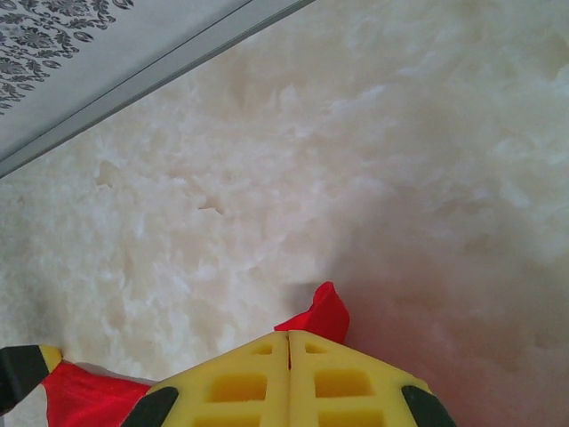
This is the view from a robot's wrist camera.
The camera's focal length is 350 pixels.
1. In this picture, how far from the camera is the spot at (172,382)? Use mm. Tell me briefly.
The z-distance from the camera to the spot at (172,382) is 66 millimetres.
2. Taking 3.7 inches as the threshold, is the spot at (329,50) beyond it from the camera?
Yes.
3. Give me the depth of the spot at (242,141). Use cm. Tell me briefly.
The z-distance from the camera to the spot at (242,141) is 25.8 centimetres.
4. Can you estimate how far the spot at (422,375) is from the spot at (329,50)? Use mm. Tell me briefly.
The straight-line distance between the spot at (329,50) and the spot at (422,375) is 200 millimetres.
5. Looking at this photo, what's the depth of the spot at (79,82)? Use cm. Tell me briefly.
The spot at (79,82) appears at a camera distance of 36.3 centimetres.
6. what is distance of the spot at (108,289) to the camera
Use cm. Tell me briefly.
In this image, the depth of the spot at (108,289) is roughly 36.4 centimetres.
